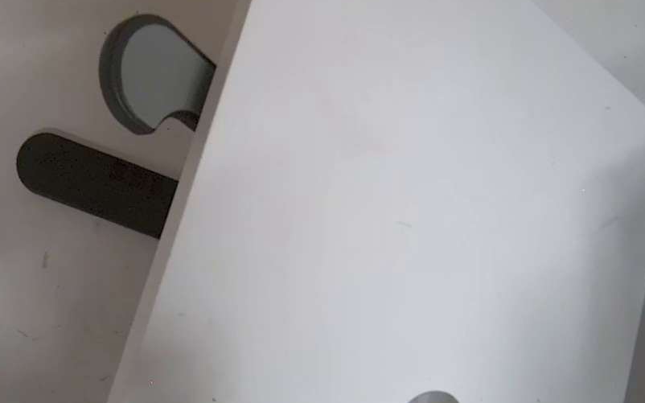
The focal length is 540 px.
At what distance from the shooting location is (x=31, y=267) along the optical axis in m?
0.23

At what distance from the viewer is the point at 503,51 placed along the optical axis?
0.20 metres

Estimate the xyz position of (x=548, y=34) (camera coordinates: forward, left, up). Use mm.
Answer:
(223, -70, 51)

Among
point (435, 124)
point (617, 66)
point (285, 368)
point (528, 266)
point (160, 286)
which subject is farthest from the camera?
point (617, 66)

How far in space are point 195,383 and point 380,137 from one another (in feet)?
0.28

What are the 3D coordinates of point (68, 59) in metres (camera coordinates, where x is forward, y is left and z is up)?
(0.261, 0.129, 0.070)

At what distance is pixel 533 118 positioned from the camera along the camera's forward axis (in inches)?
8.35

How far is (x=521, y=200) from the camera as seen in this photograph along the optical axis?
206 mm

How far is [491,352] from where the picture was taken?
0.632ft

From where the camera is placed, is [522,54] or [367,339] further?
[522,54]

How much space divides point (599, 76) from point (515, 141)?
56mm

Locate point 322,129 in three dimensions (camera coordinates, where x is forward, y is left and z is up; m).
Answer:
(0.156, 0.002, 0.018)

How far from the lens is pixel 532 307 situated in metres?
0.21

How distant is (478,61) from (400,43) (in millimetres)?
31

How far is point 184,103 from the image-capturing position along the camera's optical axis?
150 millimetres

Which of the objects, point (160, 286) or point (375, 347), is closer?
point (160, 286)

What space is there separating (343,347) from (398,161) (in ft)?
0.17

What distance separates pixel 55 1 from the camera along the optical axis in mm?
264

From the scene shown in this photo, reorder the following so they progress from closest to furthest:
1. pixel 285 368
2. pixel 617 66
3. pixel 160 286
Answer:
1. pixel 160 286
2. pixel 285 368
3. pixel 617 66

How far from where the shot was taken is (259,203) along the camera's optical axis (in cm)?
14.0

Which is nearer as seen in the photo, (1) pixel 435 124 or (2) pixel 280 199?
(2) pixel 280 199

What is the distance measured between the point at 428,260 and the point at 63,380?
17.1 centimetres

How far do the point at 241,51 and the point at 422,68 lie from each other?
62 mm
